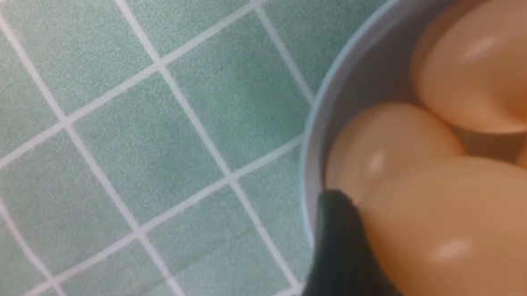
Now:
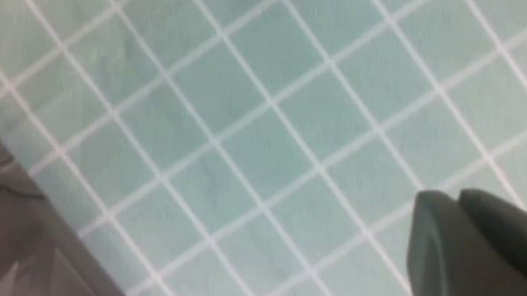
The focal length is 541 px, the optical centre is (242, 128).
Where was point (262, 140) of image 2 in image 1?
out of view
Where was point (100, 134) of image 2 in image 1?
out of view
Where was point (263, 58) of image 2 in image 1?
out of view
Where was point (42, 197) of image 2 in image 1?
out of view
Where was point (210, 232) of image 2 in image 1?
out of view
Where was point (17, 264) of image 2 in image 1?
out of view
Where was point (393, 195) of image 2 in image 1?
out of view
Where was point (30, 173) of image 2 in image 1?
out of view
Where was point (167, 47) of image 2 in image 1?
out of view
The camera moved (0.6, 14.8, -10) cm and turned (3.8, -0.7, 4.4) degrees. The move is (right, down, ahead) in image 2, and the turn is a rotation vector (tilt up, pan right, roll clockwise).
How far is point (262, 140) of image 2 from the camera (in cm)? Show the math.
Same point in image 1: out of view, so can't triangulate
Estimated depth ≈ 31.2 cm
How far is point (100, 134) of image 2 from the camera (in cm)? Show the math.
Same point in image 1: out of view, so can't triangulate
Estimated depth ≈ 31.7 cm
